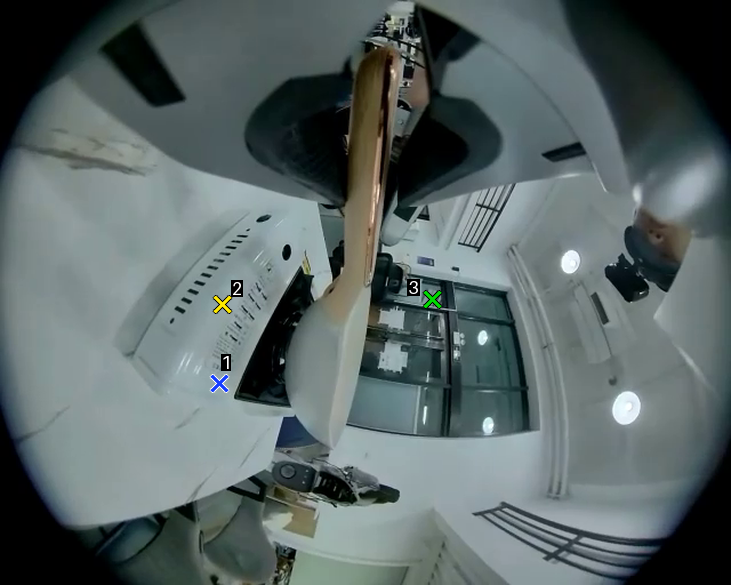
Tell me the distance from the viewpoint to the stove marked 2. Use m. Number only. 0.14
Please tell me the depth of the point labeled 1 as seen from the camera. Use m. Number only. 0.13
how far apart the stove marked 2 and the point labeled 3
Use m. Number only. 4.21
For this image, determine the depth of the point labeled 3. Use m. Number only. 4.01
